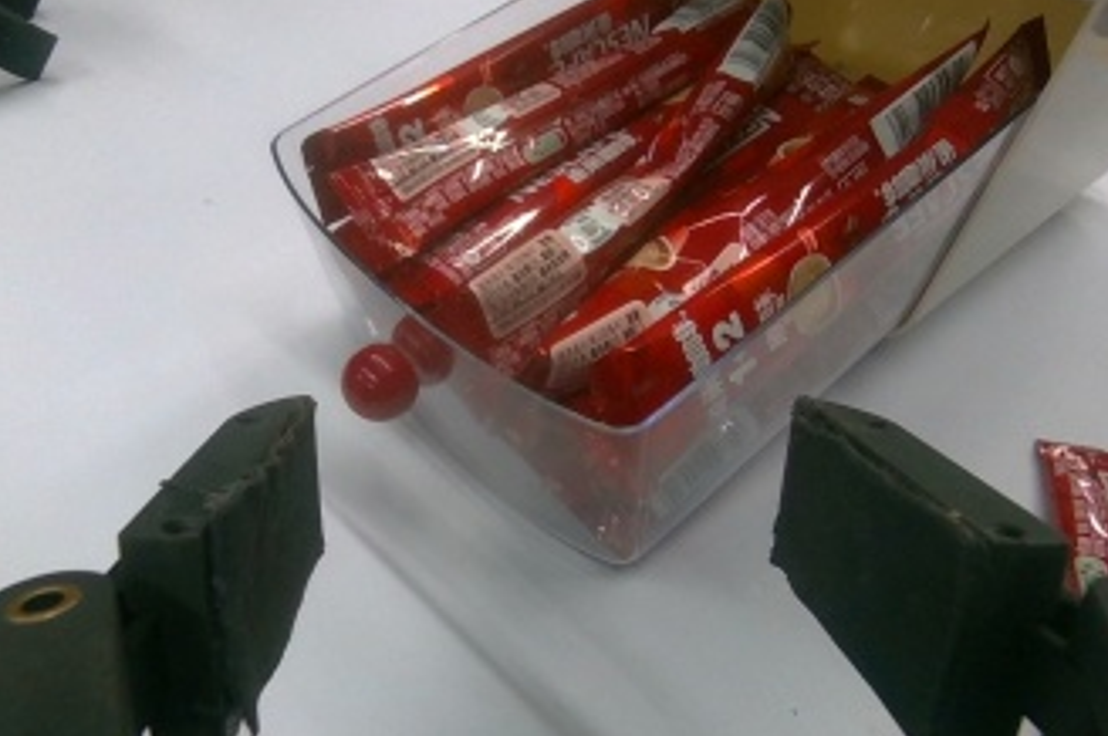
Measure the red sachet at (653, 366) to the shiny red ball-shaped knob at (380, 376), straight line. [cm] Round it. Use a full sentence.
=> The distance separating the red sachet at (653, 366) and the shiny red ball-shaped knob at (380, 376) is roughly 6 centimeters.
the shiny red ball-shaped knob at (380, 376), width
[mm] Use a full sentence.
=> To fit around the shiny red ball-shaped knob at (380, 376), the fingers should spread 16 millimeters.
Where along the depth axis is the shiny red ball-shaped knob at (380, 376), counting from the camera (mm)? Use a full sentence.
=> Along the camera's viewing axis, the shiny red ball-shaped knob at (380, 376) is 158 millimeters out.
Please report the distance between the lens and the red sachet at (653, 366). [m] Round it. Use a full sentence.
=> Measured from the camera, the red sachet at (653, 366) is 0.13 meters away.
